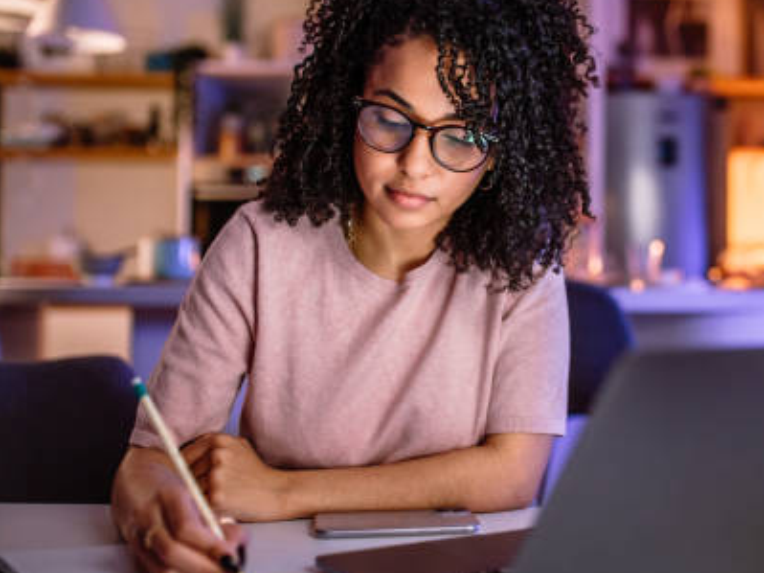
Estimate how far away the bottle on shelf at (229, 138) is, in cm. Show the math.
Endpoints: (232, 112), (228, 164)
Physical size ≈ 29.4 cm
Size in the image = √((232 - 228)² + (164 - 112)²) = 52 px
Focal length ≈ 960 px
Depth = focal length × physical size / size in the image = 960 × 29.4 / 52 = 542.8 cm
